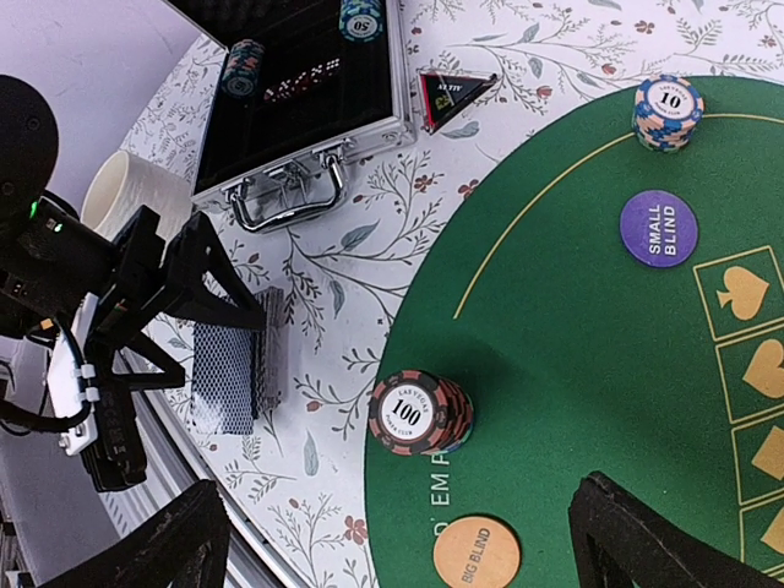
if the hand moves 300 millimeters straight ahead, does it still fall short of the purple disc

no

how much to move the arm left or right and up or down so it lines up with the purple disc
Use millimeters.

Move 147 millimeters to the right and 32 millimeters up.

